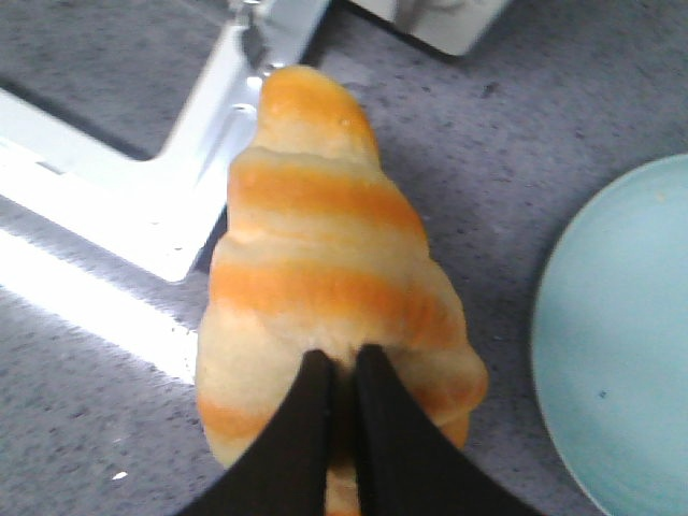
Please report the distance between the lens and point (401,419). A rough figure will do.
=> 0.08 meters
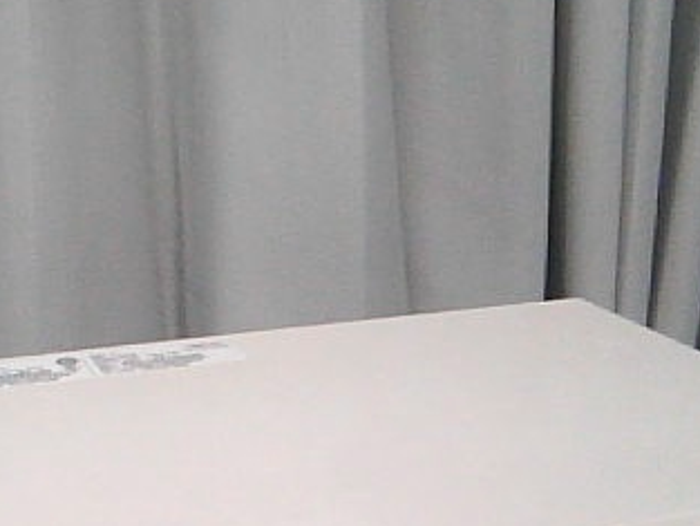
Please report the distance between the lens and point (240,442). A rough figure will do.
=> 0.35 meters
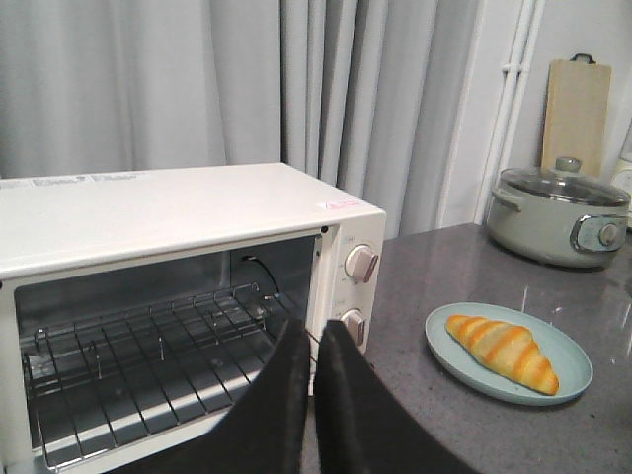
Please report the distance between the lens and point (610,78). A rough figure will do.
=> 1.18 meters
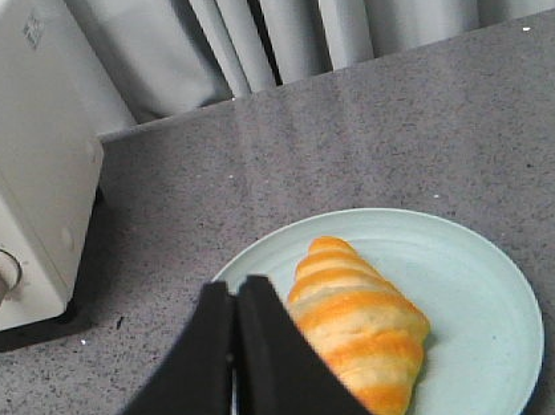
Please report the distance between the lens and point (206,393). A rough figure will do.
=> 0.08 meters
